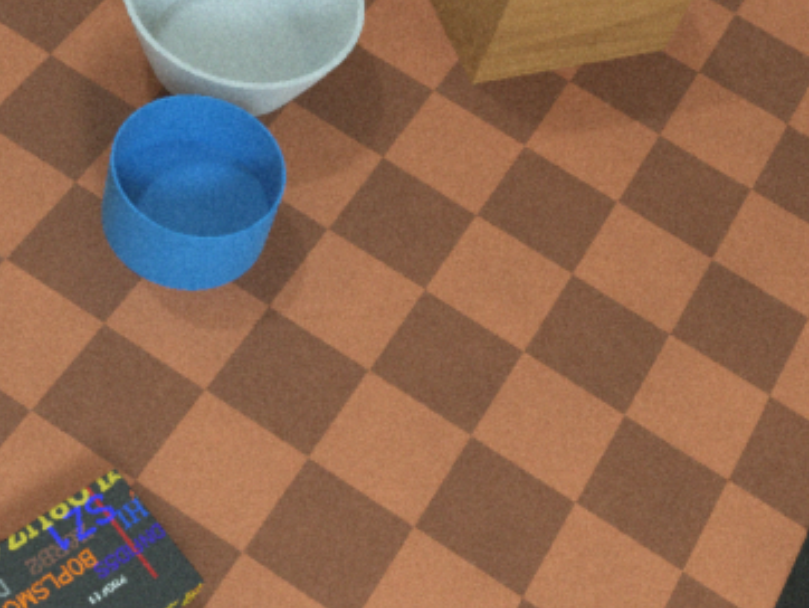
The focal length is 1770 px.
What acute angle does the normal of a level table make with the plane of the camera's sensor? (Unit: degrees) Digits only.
55
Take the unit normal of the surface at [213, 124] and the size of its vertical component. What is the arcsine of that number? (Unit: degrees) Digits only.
0
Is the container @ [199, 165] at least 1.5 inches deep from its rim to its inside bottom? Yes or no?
no
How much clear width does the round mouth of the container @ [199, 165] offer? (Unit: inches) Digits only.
2.4
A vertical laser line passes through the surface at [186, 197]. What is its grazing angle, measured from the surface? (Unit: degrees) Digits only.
90
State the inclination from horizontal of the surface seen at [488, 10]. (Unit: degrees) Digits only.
90
